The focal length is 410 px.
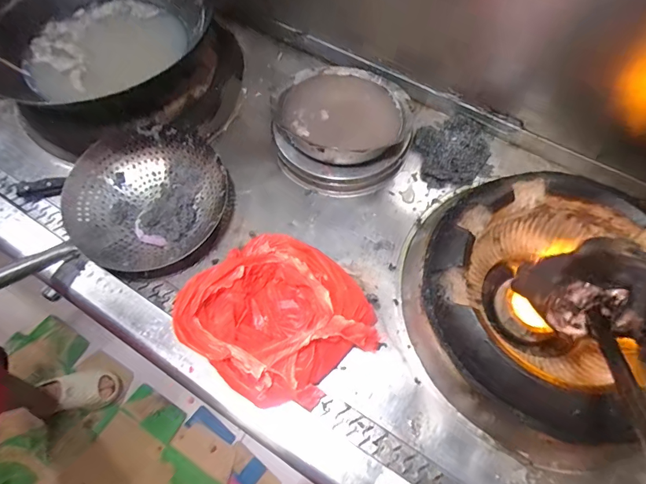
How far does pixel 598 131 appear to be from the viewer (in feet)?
3.040

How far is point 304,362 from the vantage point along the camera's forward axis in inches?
25.09

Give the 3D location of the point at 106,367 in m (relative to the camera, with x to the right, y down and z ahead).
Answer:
(-0.692, 0.403, 1.304)

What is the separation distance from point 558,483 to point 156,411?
1.144 meters

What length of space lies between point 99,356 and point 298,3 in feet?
3.981

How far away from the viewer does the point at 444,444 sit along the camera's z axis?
668mm

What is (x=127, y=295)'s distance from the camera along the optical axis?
708mm

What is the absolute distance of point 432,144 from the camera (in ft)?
2.885

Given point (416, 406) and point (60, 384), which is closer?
point (416, 406)

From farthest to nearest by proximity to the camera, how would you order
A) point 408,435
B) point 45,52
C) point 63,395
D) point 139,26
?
point 63,395 > point 139,26 > point 45,52 > point 408,435

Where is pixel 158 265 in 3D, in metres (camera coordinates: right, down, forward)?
(-0.311, 0.044, 0.768)

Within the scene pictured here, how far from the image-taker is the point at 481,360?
2.098 ft

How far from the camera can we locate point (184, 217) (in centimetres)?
80.5

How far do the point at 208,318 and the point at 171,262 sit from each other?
133mm

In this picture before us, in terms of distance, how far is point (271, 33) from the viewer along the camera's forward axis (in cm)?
102.3

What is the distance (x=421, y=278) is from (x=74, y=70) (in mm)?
824

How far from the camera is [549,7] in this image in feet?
2.875

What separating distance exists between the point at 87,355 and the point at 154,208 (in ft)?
2.637

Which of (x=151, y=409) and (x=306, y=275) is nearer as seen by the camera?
(x=306, y=275)

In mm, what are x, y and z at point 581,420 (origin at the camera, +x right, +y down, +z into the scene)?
(382, 264, 602)

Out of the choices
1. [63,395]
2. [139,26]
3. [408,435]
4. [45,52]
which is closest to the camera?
[408,435]

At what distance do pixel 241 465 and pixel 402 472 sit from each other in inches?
32.86
